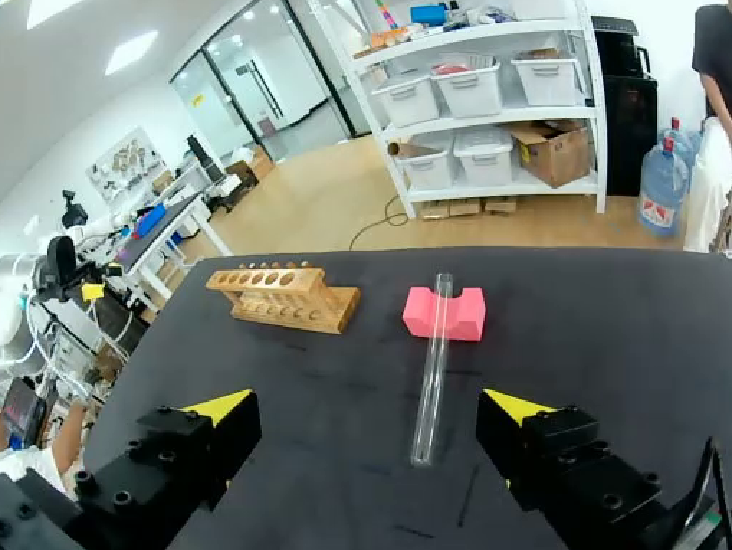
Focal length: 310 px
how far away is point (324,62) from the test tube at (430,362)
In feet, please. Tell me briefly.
About 12.2 ft apart.
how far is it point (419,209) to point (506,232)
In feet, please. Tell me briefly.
Best guess: 2.0 ft.
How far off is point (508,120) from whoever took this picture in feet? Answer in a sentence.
It's 3.8 ft away.
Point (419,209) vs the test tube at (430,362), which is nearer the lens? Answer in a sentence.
Pretty sure it's the test tube at (430,362).
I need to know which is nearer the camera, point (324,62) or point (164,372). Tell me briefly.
Point (164,372), I think.
